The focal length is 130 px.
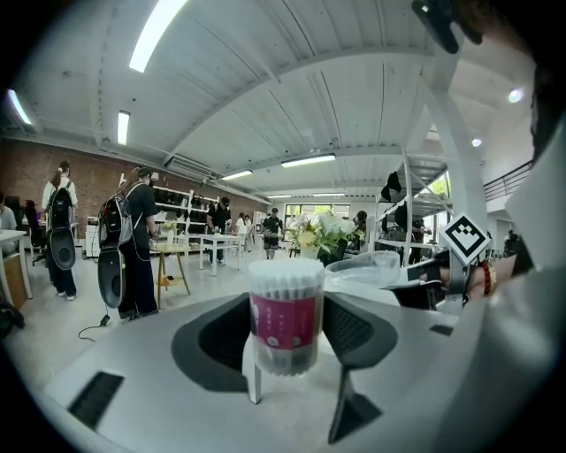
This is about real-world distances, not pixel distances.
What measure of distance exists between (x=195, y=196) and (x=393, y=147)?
5230 mm

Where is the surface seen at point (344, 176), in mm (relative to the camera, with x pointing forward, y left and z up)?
(3754, -1867, 1570)

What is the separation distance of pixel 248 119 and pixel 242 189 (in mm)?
3402

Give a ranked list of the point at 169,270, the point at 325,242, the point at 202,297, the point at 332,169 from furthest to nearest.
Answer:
the point at 332,169, the point at 169,270, the point at 202,297, the point at 325,242

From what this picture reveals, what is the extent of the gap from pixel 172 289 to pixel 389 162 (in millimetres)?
4949

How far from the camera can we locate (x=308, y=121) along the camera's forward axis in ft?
6.14

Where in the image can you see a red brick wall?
(34, 164)

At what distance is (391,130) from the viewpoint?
1.60 metres

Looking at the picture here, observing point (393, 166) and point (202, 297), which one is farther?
point (393, 166)

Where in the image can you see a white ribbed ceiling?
(292, 79)

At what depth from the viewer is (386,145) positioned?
2.01m

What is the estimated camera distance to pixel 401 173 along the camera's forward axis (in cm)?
121.4

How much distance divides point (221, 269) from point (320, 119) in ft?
11.65

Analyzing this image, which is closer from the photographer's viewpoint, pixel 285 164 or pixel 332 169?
pixel 285 164

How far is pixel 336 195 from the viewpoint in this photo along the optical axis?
4.53 meters

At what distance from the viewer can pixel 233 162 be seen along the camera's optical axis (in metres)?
3.53

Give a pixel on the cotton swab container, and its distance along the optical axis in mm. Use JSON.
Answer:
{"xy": [285, 315], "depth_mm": 68}

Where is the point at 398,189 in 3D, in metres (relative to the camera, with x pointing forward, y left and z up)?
(1.166, -1.251, 0.412)

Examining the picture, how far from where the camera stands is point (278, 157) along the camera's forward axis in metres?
3.20

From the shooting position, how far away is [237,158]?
10.900 ft
